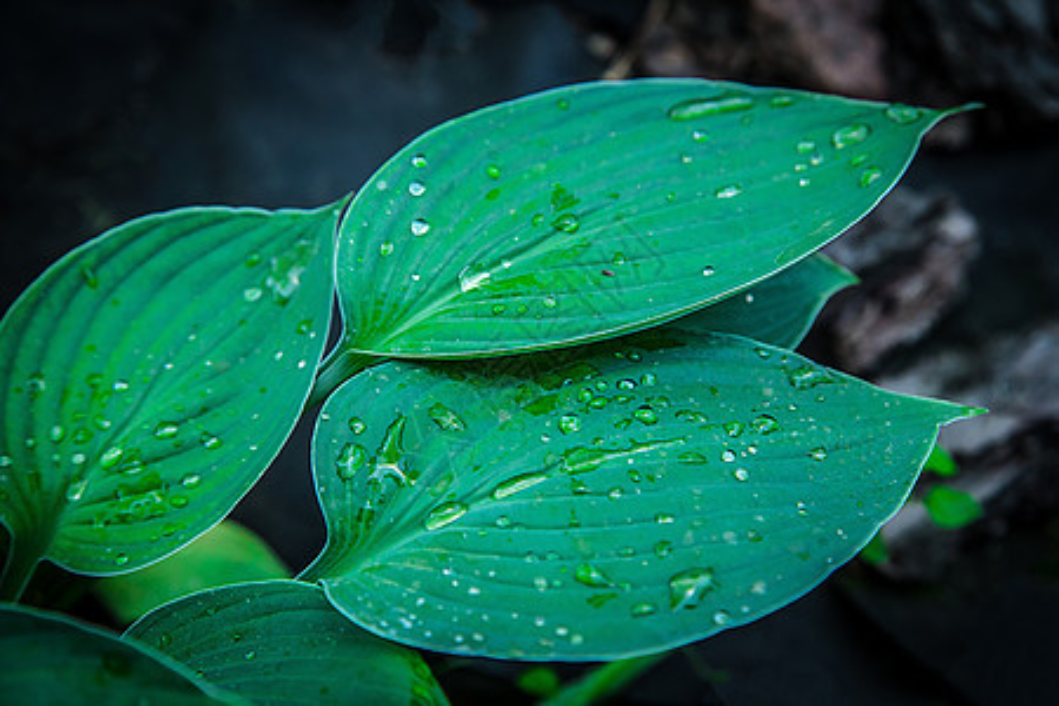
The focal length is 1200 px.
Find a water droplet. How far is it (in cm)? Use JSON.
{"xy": [711, 107], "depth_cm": 24.4}
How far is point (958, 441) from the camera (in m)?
0.351
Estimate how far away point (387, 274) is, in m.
0.238
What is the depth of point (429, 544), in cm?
21.2
